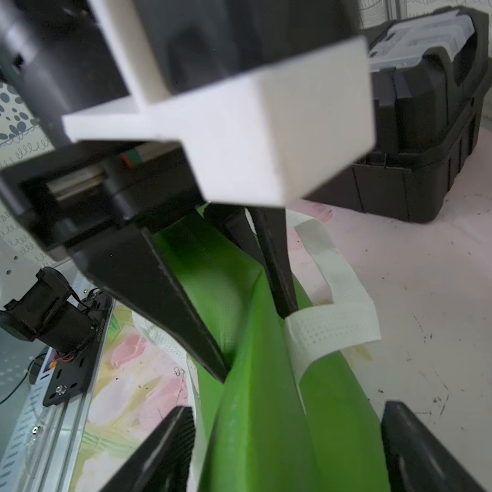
In the left-right direction, the black toolbox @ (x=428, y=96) is displaced from the claw by 13.6 cm right.
The image puts the black toolbox at a depth of 28.0 cm.
To line the gripper up with the black toolbox in its own frame, it must move 8.9 cm up.
